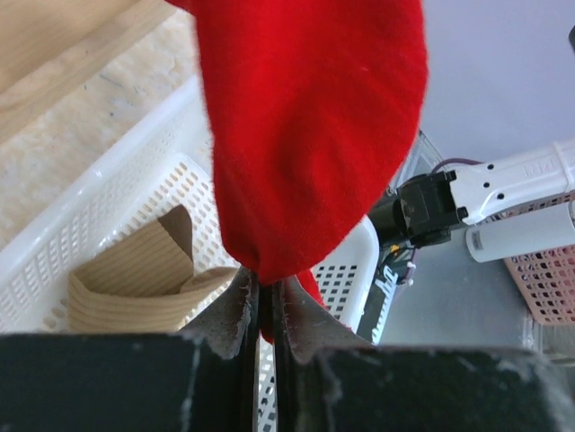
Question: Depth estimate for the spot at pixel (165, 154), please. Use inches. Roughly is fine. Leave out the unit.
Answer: 15

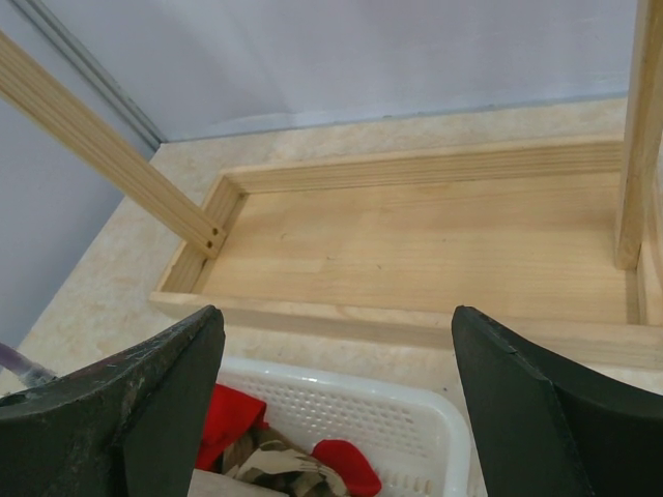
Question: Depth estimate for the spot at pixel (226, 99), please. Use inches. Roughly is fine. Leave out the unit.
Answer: 33

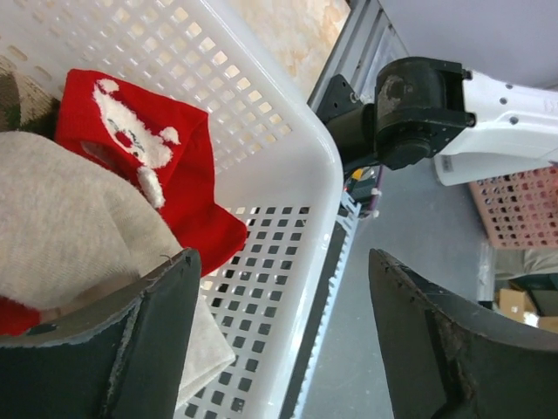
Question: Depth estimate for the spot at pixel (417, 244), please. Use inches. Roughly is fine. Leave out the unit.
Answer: 22

